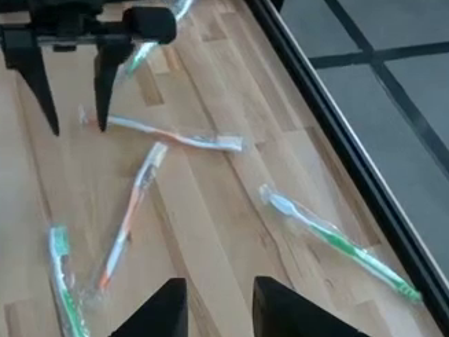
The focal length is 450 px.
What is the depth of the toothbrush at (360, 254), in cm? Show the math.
True size ≈ 19.9 cm
Edges: (262, 188), (421, 296)
Apparent size = sqrt((421 - 262)^2 + (296 - 188)^2) = 192 px
Distance = focal length * true size / apparent size = 450 * 19.9 / 192 = 46.6 cm
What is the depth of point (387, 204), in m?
0.510
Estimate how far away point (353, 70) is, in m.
1.908
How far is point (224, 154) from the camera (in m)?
0.526
